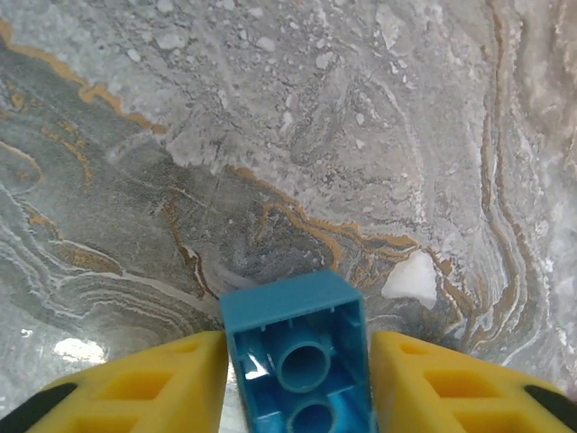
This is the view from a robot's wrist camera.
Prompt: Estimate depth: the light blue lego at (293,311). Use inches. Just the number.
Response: 3.1

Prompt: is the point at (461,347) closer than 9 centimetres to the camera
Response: no

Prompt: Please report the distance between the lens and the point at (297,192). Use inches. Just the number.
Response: 3.8

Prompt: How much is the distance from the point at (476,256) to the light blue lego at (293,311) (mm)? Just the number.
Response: 74

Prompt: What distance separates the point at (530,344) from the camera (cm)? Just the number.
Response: 13.4

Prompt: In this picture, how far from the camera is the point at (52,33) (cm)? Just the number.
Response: 7.6

